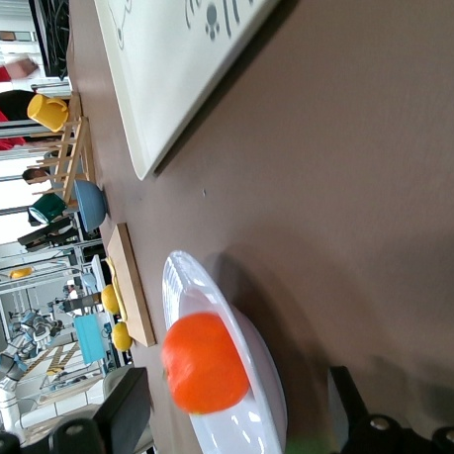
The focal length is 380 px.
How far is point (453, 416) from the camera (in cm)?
13.5
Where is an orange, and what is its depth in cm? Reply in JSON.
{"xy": [207, 378], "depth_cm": 25.7}
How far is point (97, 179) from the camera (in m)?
1.014
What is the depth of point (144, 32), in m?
0.350
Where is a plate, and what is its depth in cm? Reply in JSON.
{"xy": [242, 437], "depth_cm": 30.4}
